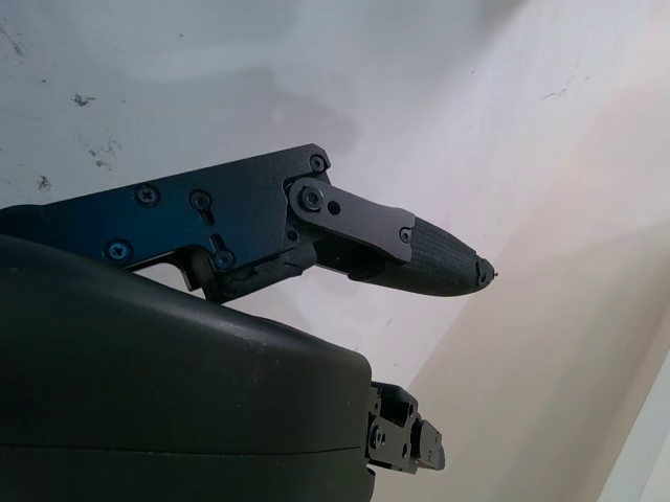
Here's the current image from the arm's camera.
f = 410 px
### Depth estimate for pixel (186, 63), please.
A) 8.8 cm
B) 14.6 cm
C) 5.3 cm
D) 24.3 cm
B

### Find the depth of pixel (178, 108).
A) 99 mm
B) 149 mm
B

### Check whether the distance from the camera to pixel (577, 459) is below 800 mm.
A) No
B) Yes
B

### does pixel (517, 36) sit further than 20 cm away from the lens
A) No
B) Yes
B

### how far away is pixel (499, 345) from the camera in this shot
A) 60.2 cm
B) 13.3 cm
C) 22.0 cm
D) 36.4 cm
A

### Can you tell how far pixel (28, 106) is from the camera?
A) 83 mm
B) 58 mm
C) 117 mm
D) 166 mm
C

